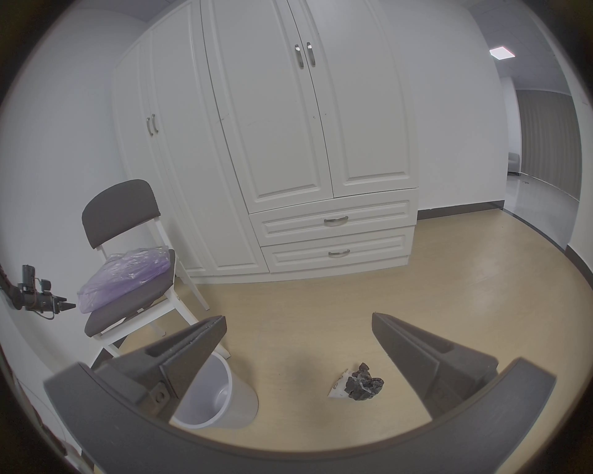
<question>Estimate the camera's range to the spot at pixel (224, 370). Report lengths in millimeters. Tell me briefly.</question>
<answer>That's 396mm.</answer>
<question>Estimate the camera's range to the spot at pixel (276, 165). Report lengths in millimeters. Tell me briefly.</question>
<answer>That's 625mm.</answer>
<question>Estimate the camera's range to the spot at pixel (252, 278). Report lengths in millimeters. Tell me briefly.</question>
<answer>That's 968mm.</answer>
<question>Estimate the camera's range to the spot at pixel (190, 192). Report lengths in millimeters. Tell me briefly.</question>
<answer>That's 711mm.</answer>
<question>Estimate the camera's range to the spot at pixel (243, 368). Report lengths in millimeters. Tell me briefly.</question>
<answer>That's 504mm.</answer>
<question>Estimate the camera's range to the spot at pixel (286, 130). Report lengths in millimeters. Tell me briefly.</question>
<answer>That's 556mm.</answer>
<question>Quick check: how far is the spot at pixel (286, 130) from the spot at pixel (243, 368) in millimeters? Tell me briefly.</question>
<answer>Roughly 953mm in a straight line.</answer>
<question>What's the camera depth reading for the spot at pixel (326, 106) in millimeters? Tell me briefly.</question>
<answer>Roughly 495mm.</answer>
